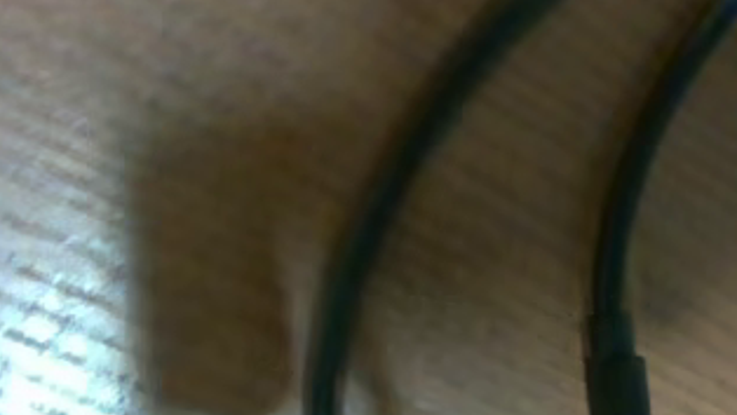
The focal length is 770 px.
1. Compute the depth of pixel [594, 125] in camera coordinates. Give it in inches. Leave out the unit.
4.4
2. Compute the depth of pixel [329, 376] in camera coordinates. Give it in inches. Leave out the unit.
4.4
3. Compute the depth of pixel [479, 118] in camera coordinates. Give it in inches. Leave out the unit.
4.3
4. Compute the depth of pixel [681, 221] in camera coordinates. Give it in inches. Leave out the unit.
4.5
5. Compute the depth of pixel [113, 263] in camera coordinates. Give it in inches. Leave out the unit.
4.2
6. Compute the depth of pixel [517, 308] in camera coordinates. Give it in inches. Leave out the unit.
4.5
